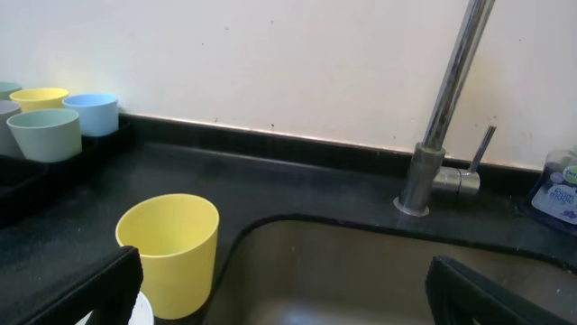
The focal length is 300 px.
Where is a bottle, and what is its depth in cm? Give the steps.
Location: (550, 204)
Edge pixels: (549, 153), (549, 225)
Size in the image = 225 - 153 = 72 px
Real size ≈ 10.2 cm
Depth = focal length × real size / size in the image = 300 × 10.2 / 72 = 42.5 cm
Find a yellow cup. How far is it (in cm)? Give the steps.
Location: (169, 225)
Edge pixels: (154, 198), (203, 301)
Size in the image = √((203 - 154)² + (301 - 198)²) = 114 px
Real size ≈ 9.8 cm
Depth = focal length × real size / size in the image = 300 × 9.8 / 114 = 25.8 cm
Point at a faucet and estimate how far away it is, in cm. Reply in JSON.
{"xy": [429, 176], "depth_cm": 37.7}
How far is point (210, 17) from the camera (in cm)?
43.2
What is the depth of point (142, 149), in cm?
50.8
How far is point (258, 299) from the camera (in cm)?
27.8
